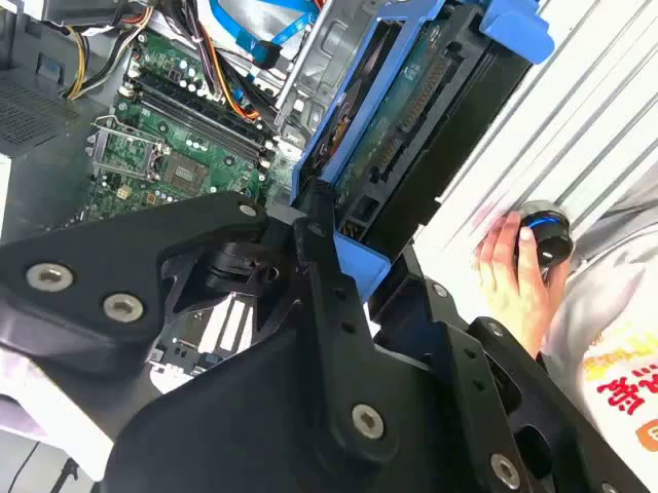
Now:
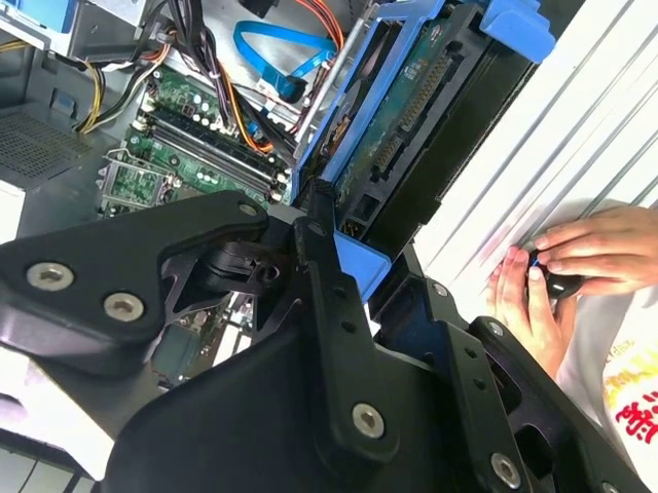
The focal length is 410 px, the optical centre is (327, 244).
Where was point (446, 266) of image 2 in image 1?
[434, 238]
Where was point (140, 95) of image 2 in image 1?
[126, 60]
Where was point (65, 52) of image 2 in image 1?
[39, 16]
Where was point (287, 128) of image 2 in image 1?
[274, 94]
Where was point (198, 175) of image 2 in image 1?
[188, 142]
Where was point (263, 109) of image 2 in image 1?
[248, 74]
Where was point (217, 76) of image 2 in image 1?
[200, 40]
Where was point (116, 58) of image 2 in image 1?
[97, 21]
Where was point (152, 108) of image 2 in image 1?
[138, 73]
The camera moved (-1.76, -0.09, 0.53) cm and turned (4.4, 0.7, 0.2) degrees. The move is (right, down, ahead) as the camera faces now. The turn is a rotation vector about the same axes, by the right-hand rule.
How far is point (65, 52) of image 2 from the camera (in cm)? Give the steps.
Match in image 1: (39, 16)
Lens distortion: small
With the camera's turn undone = (39, 16) rotated by (-4.4, -0.7, -0.2) degrees = (42, 55)
Shift in x = 42 - 65 = -23 px
Pixels from centre = 42 - 327 = -285 px
Depth = (focal length · move right - pixels from centre · move ahead) / shift = (410 · (-1.76) - (-285) · 0.53) / (-23) = (-721.6 - (-151.05)) / (-23) = -570.55 / (-23) = 24.8 cm
